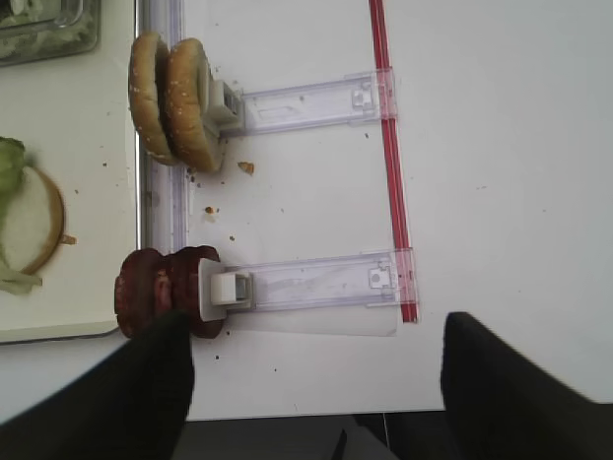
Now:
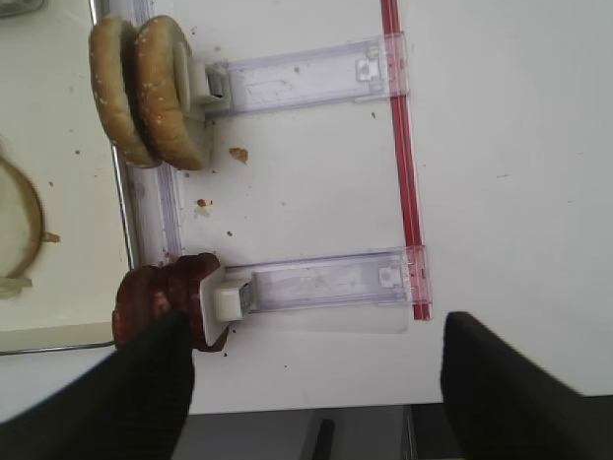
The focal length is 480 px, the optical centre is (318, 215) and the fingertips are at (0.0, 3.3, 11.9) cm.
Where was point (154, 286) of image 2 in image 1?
[157, 266]
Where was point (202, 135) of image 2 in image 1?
[215, 148]
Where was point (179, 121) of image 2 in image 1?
[197, 114]
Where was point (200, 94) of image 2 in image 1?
[217, 104]
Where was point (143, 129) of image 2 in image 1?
[166, 121]
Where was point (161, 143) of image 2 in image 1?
[179, 133]
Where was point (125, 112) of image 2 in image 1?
[153, 100]
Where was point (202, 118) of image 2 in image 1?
[217, 134]
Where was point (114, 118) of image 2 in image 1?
[143, 104]
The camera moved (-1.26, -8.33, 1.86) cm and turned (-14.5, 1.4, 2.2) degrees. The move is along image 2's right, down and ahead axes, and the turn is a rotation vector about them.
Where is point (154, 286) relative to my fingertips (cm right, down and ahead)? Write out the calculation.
In image 1: (157, 266)
Lens distortion: small
Without the rotation = (157, 266) rotated by (14.5, -1.4, -2.2) degrees = (143, 150)
Disparity in y = 150 - 286 = -136 px
Pixels from centre = 150 - 215 = -65 px
Depth = (focal length × move down - pixels from centre × move ahead) / disparity = (480 × (-8.33) - (-65) × 1.86) / (-136) = (-3998.4 - (-120.9)) / (-136) = -3877.5 / (-136) = 28.5 cm
Right of the camera = (x - centre x) × depth / focal length = (154 - 318) × 28.5 / 480 = -9.7 cm
Down from the camera = (y - centre y) × depth / focal length = (286 - 215) × 28.5 / 480 = 4.2 cm
From the fingertips = (right, down, depth) - fingertips = (-9.7, 4.2, 28.5) - (0.0, 3.3, 11.9) = (-9.7, 0.9, 16.6) cm
If I closed now, would that point be between the fingertips? no
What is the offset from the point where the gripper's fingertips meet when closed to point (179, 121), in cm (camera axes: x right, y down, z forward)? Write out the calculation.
In image 1: (197, 114)
Lens distortion: small
Without the rotation = (197, 114) rotated by (14.5, -1.4, -2.2) degrees = (166, -19)
Disparity in y = -19 - 121 = -140 px
Pixels from centre = -19 - 215 = -234 px
Depth = (focal length × move down - pixels from centre × move ahead) / disparity = (480 × (-8.33) - (-234) × 1.86) / (-140) = (-3998.4 - (-435.24)) / (-140) = -3563.16 / (-140) = 25.5 cm
Right of the camera = (x - centre x) × depth / focal length = (179 - 318) × 25.5 / 480 = -7.4 cm
Down from the camera = (y - centre y) × depth / focal length = (121 - 215) × 25.5 / 480 = -5.0 cm
From the fingertips = (right, down, depth) - fingertips = (-7.4, -5.0, 25.5) - (0.0, 3.3, 11.9) = (-7.4, -8.3, 13.6) cm
If I closed now, would that point be between the fingertips? no
